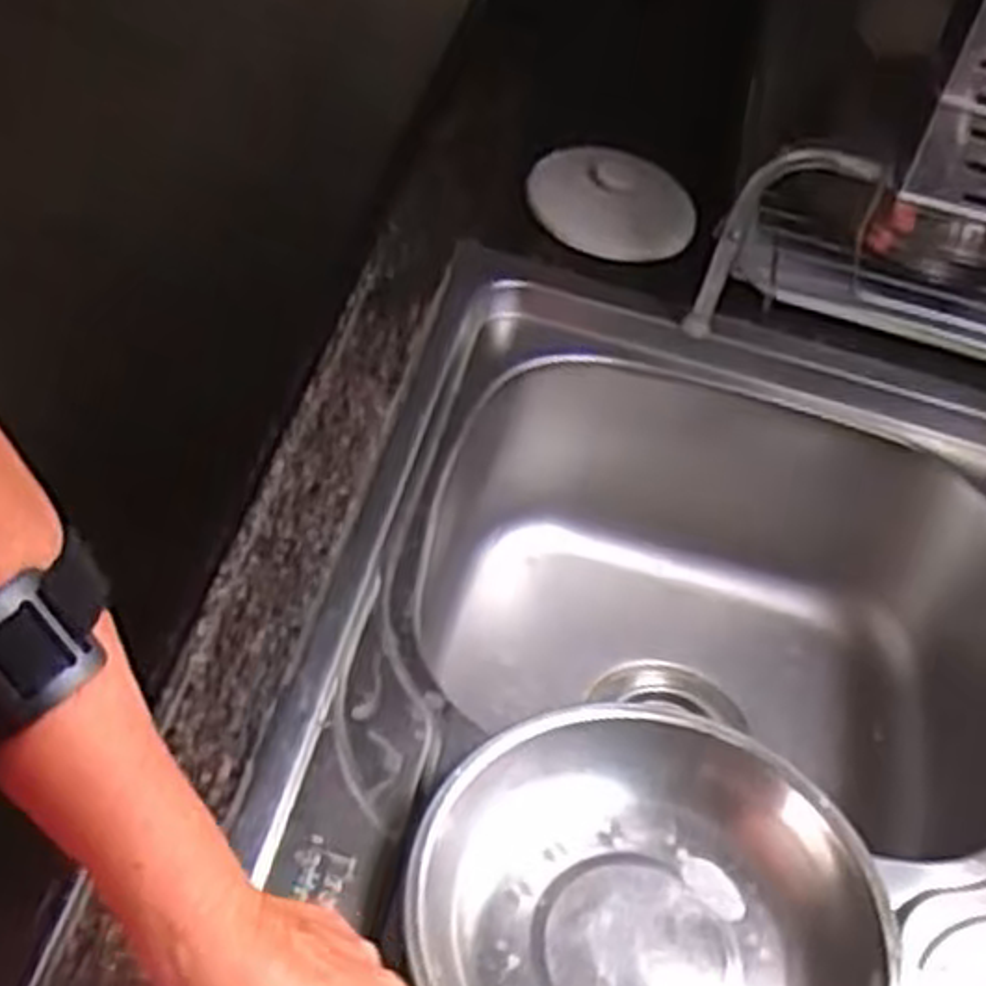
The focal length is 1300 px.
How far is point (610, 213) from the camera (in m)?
0.86
